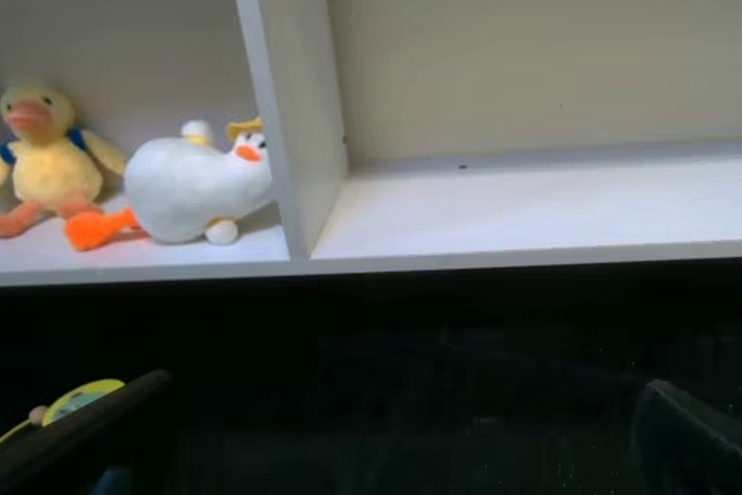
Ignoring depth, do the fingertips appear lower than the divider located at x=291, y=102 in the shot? yes
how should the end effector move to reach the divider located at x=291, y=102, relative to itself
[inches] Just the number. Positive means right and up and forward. (-3.1, 0.2, 9.2)
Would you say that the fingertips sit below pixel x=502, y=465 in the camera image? no
